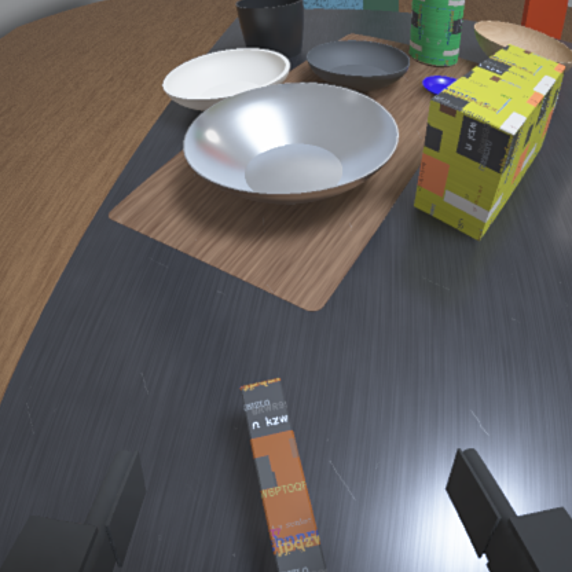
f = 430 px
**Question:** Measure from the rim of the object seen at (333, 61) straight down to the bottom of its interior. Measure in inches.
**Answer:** about 1.1 in

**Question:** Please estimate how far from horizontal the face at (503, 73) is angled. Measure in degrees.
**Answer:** about 0 deg

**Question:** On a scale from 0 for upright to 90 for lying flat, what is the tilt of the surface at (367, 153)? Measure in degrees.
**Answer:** about 49 deg

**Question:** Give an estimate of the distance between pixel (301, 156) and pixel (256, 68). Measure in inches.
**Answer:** about 7.2 in

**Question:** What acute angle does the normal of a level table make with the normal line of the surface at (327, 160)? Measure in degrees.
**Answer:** about 1 deg

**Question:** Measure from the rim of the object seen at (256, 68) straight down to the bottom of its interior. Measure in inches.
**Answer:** about 1.2 in

